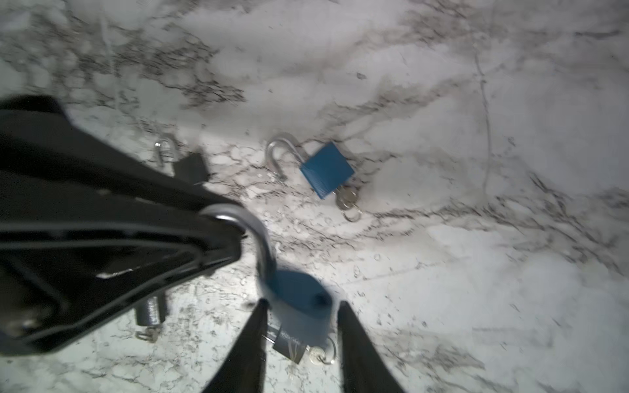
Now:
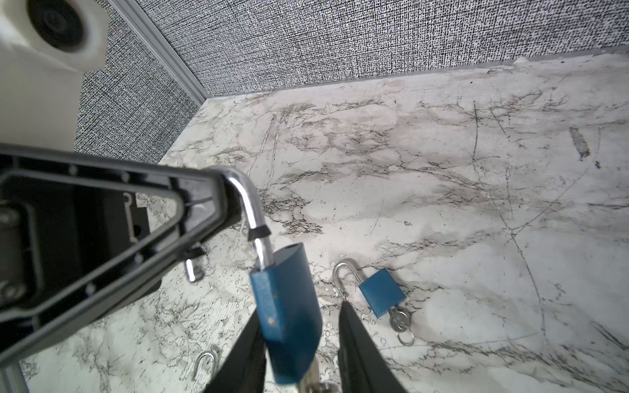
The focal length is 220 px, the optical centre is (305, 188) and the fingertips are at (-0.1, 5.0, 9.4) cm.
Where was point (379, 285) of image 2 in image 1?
[323, 162]
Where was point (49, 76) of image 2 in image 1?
out of view
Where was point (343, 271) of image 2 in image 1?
[279, 150]
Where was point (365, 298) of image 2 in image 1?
[307, 179]
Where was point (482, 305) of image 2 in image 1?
[432, 170]
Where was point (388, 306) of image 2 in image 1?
[334, 184]
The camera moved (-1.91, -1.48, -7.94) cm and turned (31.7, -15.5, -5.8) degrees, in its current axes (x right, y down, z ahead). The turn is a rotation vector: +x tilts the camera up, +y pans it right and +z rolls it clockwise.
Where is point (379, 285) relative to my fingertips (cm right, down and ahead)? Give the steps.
In image 1: (323, 162)
Lens distortion: small, but non-square pixels can throw off triangulation
Depth by eye ≈ 24.1 cm
Right of the camera ≈ 8.1 cm
Down from the camera ≈ 9.9 cm
From the fingertips = (right, down, depth) - fingertips = (8.1, 9.9, 24.1) - (-0.1, 5.0, 9.4) = (8.2, 4.9, 14.7) cm
Would closing now pinch that exact spot? no
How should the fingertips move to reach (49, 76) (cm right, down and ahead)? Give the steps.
In image 1: out of view, so can't triangulate
Depth by eye ≈ 9.7 cm
Right of the camera ≈ -11.4 cm
Down from the camera ≈ -4.7 cm
From the fingertips = (right, down, depth) - fingertips = (-11.4, -4.7, 9.7) - (-0.1, 5.0, 9.4) = (-11.3, -9.7, 0.3) cm
Would closing now pinch that exact spot? no
